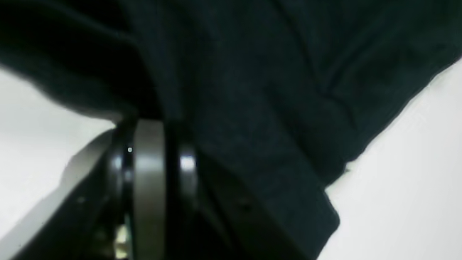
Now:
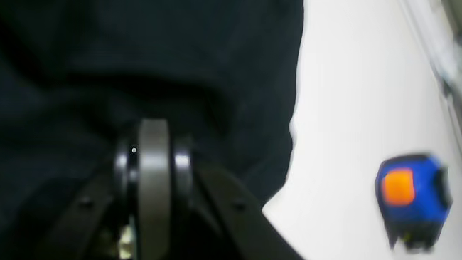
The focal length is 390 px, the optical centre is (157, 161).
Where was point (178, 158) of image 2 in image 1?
on the gripper
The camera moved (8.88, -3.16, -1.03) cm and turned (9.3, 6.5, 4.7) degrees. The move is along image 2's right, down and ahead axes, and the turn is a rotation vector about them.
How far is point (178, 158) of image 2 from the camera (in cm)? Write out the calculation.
In image 1: it moves with the camera, so can't triangulate
Depth: about 9.7 cm
